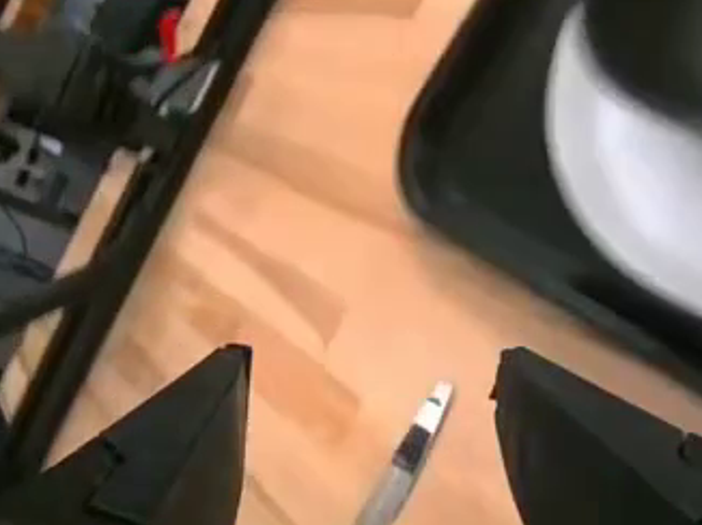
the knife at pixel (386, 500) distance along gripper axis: 0.212 metres.
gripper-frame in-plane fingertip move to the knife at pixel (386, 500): 0.026 metres right / 0.194 metres down.
